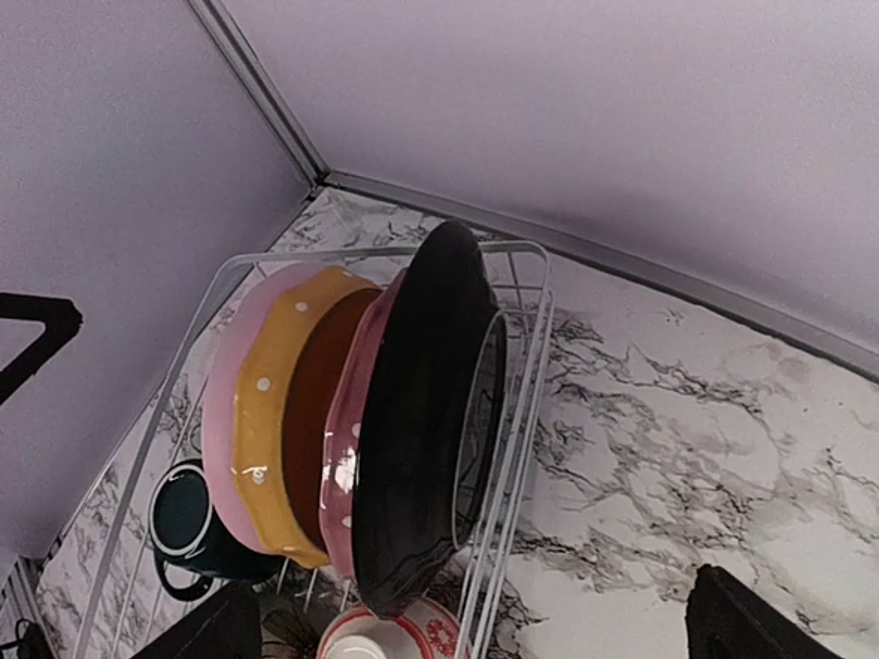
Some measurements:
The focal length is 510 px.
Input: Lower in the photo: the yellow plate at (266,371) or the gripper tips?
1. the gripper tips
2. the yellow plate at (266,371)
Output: 1.
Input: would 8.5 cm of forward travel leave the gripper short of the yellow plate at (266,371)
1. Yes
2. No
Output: 1.
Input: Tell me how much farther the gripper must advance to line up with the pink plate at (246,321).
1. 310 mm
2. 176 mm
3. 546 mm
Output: 2.
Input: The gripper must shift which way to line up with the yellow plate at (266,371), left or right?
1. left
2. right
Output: 1.
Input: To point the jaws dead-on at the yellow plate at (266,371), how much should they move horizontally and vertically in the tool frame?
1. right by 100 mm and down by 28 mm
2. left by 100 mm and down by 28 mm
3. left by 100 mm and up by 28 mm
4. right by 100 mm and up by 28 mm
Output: 2.
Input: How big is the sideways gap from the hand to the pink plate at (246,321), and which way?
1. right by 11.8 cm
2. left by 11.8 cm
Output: 2.
